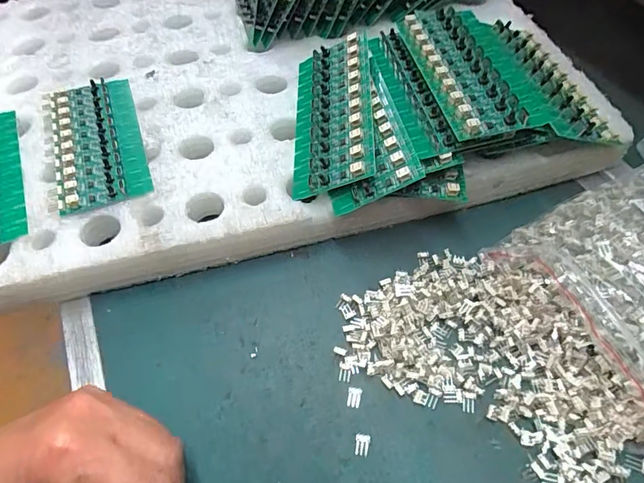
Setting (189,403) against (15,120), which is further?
(15,120)

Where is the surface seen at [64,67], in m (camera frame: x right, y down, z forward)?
(-0.229, -0.155, 0.396)

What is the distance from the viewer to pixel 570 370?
0.853 feet

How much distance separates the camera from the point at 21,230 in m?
0.292

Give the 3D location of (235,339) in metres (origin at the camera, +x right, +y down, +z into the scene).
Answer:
(-0.055, 0.062, 0.281)

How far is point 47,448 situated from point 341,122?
0.247 metres

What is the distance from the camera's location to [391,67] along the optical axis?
34.7 cm

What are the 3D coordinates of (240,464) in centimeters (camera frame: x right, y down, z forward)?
(-4.5, 12.2, 24.3)

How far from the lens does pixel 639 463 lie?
23.2cm

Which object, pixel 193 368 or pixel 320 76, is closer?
pixel 193 368

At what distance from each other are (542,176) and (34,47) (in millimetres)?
465

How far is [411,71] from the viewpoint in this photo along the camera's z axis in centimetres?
33.5

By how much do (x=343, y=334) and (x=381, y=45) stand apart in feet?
0.769

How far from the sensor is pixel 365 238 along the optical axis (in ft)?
1.076

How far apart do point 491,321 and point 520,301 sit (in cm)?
2.2

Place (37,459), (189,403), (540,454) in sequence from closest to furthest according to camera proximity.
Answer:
(37,459), (540,454), (189,403)

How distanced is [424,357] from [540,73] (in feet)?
0.760

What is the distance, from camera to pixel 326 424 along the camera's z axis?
252 millimetres

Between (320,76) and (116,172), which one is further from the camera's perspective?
(320,76)

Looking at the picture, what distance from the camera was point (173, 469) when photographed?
0.667 ft

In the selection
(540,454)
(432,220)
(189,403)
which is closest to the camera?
(540,454)

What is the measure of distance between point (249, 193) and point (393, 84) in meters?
0.136

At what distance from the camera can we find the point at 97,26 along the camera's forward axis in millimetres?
430
